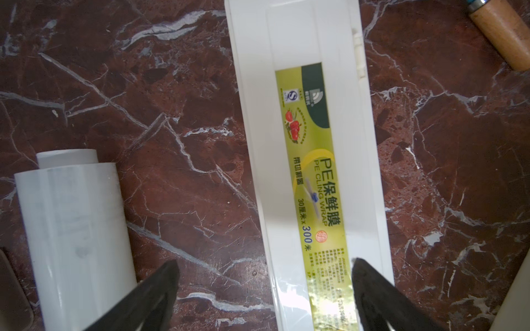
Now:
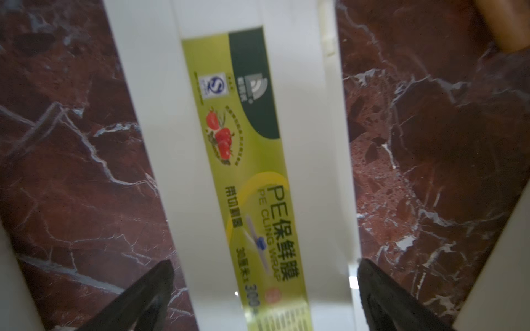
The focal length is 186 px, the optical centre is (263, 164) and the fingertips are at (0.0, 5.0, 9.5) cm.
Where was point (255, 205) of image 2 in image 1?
[312, 170]
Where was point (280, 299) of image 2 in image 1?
[326, 239]
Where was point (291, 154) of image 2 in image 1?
[336, 138]
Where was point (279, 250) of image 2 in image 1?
[326, 203]
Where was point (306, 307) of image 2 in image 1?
[345, 248]
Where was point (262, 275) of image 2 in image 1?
[314, 220]
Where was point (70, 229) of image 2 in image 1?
[160, 204]
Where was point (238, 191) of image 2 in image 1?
[301, 160]
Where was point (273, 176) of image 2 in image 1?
[324, 152]
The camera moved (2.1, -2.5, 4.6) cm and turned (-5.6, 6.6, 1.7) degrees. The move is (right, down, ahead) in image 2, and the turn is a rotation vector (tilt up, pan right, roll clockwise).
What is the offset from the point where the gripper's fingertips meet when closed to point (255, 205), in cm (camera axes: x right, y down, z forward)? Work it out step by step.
Same point in image 1: (312, 170)
Lens distortion: small
With the camera's turn undone = (312, 170) rotated by (5.6, -6.6, -1.7) degrees = (290, 151)
Shift in y = 151 - 205 = -54 px
Pixels from centre = 151 - 164 = -13 px
Depth = (focal length * move down - pixels from centre * move ahead) / shift = (186 * (-2.5) - (-13) * 4.6) / (-54) = (-465 - (-59.8)) / (-54) = -405.2 / (-54) = 7.5 cm
Right of the camera: about -0.4 cm
Down from the camera: about 1.5 cm
Offset = (right, down, depth) - fingertips = (-0.4, 1.5, 7.5) - (0.0, 5.0, 9.5) = (-0.4, -3.5, -2.0) cm
Between the fingers? no
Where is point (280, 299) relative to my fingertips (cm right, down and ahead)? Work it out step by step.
Same point in image 1: (326, 239)
Lens distortion: small
With the camera's turn undone = (326, 239) rotated by (5.6, -6.6, -1.7) degrees = (303, 215)
Shift in y = 215 - 299 = -84 px
Pixels from centre = 215 - 164 = 51 px
Depth = (focal length * move down - pixels from centre * move ahead) / shift = (186 * (-2.5) - 51 * 4.6) / (-84) = (-465 - 234.6) / (-84) = -699.6 / (-84) = 8.3 cm
Right of the camera: about 0.7 cm
Down from the camera: about 5.7 cm
Offset = (right, down, depth) - fingertips = (0.7, 5.7, 8.3) - (0.0, 5.0, 9.5) = (0.7, 0.7, -1.2) cm
Between the fingers? yes
